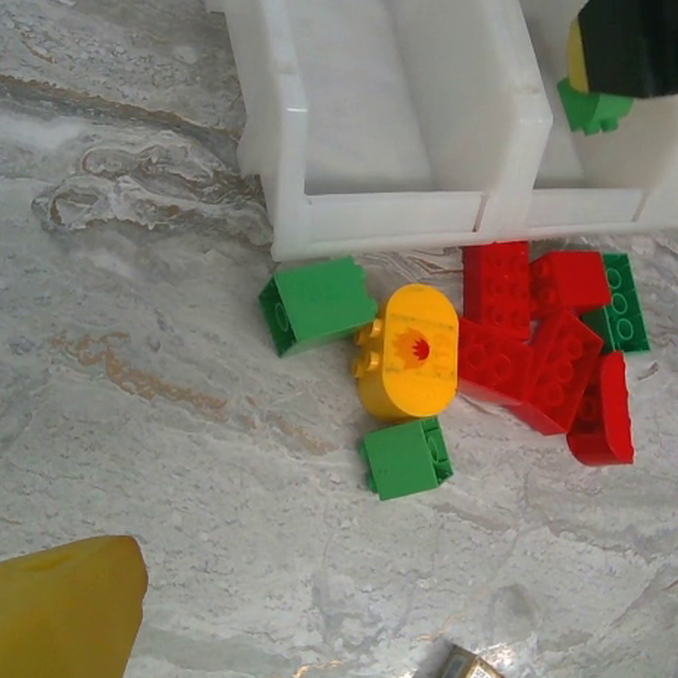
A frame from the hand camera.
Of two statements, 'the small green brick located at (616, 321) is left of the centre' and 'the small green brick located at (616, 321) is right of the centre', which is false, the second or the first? the first
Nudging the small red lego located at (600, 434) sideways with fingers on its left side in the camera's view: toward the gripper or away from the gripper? away from the gripper
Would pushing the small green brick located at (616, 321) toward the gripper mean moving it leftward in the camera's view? yes
